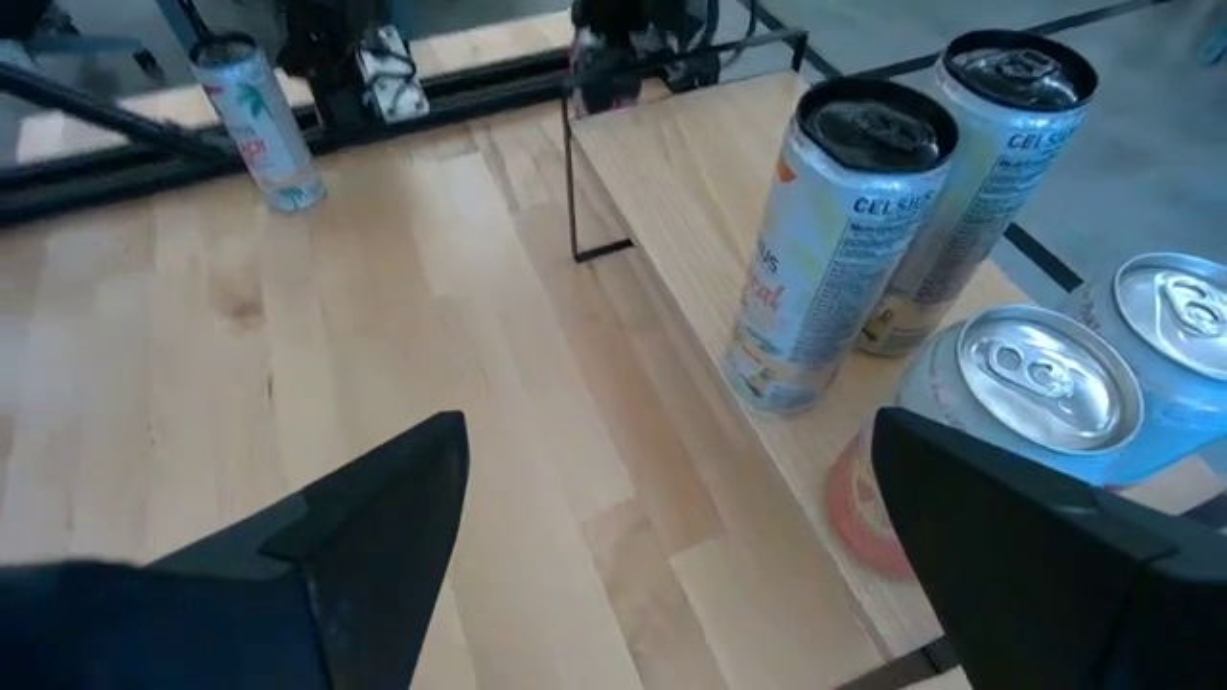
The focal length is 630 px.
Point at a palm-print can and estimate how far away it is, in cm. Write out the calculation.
Location: (232, 68)
Edge pixels: (232, 137), (289, 105)
Size in the image = √((289 − 232)² + (137 − 105)²) = 65 px
Actual size ≈ 5.6 cm
Depth = focal length × actual size / size in the image = 630 × 5.6 / 65 = 54.3 cm
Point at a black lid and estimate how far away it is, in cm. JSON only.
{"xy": [1020, 69], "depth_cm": 23.1}
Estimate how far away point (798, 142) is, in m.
0.21
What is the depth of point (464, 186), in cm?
64.5
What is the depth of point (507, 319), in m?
0.54
